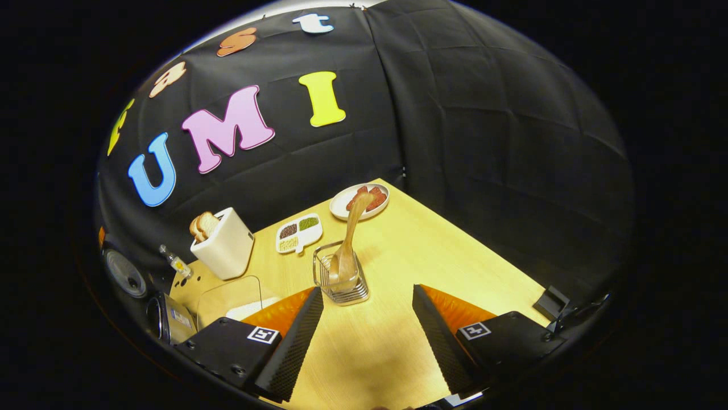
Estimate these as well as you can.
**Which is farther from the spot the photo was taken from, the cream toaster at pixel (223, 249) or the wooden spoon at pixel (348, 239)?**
cream toaster

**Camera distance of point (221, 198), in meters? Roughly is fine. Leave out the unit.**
0.58

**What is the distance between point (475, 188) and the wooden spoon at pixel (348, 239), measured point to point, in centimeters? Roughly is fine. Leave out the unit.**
67

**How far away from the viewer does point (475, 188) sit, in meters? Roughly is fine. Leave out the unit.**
0.69

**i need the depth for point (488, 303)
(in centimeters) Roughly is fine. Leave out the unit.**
22

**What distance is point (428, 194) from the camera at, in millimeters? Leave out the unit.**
922

